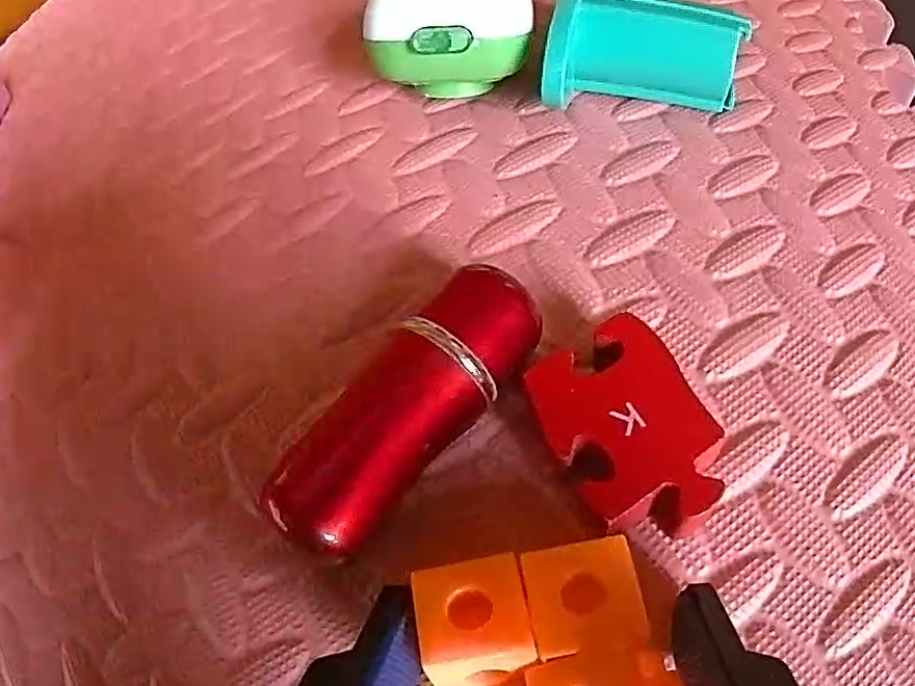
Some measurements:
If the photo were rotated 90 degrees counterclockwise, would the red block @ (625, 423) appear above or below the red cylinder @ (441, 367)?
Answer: Above.
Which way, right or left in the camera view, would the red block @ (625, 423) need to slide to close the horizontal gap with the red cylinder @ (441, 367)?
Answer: Left.
